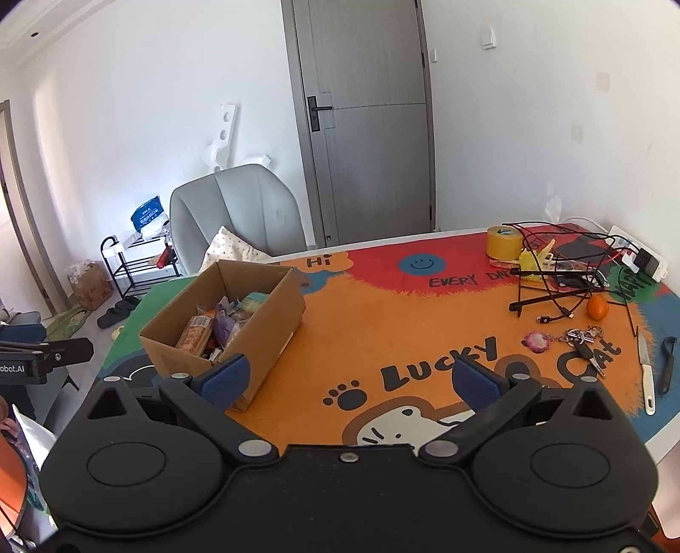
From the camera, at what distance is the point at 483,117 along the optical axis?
122.1 centimetres

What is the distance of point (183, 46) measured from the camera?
1403mm

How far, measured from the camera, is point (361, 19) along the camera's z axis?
147.7 cm

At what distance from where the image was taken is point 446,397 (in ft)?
1.166

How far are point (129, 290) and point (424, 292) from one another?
2.505 metres

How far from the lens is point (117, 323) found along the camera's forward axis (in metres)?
1.779

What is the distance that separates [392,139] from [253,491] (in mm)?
2132

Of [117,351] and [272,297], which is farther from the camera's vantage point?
[117,351]

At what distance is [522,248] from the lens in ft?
2.069

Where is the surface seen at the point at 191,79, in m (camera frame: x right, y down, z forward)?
(-1.014, -1.284, 1.538)

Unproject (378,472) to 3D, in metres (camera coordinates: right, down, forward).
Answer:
(0.005, 0.035, 0.050)

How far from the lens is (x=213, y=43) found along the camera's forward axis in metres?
1.440

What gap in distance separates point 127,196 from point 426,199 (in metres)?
2.199

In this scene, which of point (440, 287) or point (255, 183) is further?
point (255, 183)

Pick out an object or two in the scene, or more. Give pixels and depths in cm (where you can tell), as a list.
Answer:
- snacks (213, 332): 43.4 cm
- orange fruit (597, 307): 40.4 cm
- white knife (646, 374)
- wire rack (561, 272)
- yellow tape roll (504, 243): 58.8 cm

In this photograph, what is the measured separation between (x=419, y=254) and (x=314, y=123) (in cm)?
152.9

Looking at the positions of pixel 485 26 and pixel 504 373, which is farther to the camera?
pixel 485 26

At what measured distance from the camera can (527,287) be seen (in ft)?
1.694
